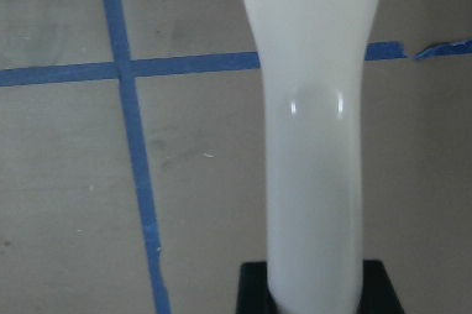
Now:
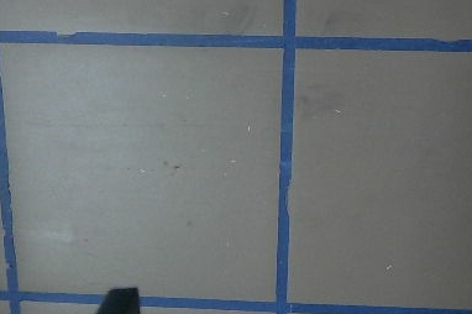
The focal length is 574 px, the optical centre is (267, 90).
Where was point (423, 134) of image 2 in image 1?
hidden
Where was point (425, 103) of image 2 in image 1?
hidden
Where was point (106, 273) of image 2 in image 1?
out of view
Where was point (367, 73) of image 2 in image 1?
[242, 101]
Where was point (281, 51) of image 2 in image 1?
[115, 82]
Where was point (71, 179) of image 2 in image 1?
out of view
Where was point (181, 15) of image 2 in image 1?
out of view
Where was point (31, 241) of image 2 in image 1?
out of view
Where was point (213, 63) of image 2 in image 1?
[23, 107]
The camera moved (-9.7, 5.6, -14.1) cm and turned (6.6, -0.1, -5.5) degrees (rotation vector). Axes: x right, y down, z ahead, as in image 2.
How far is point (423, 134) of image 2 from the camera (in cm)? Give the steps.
Same point in image 1: hidden, so can't triangulate
Depth by eye ≈ 47.0 cm
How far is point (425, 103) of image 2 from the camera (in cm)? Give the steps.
Same point in image 1: hidden, so can't triangulate
Depth by eye ≈ 46.4 cm
